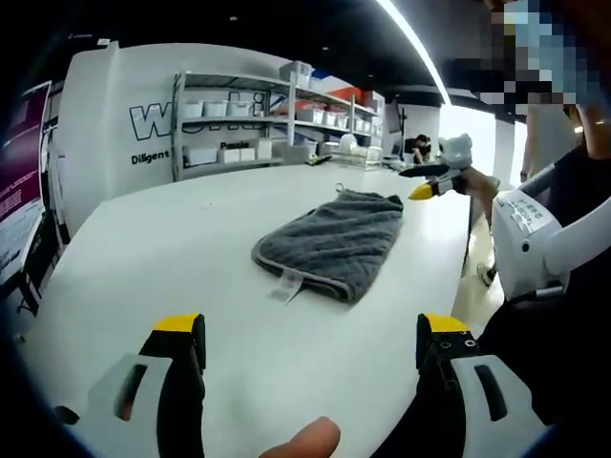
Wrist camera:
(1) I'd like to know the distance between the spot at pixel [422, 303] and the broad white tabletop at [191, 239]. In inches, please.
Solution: Approximately 15.2 inches.
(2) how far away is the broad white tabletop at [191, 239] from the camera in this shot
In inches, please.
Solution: Approximately 13.1 inches.
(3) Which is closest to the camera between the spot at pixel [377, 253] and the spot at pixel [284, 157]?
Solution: The spot at pixel [377, 253].
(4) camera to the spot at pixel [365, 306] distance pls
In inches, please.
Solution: Approximately 8.0 inches.
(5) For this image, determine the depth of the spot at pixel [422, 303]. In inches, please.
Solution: Approximately 7.9 inches.
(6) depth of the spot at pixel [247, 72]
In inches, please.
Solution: Approximately 93.2 inches.
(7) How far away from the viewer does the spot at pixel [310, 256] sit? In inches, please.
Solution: Approximately 10.1 inches.
